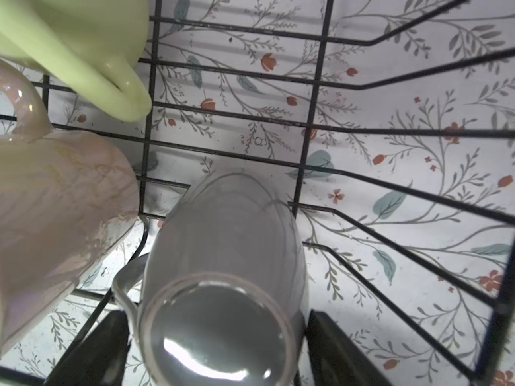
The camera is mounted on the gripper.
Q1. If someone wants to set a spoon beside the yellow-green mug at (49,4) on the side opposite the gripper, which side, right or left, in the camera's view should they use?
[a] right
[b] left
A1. b

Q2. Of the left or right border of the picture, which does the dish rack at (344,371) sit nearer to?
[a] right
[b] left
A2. a

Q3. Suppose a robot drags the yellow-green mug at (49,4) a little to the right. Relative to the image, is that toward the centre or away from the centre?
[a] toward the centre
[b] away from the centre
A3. a

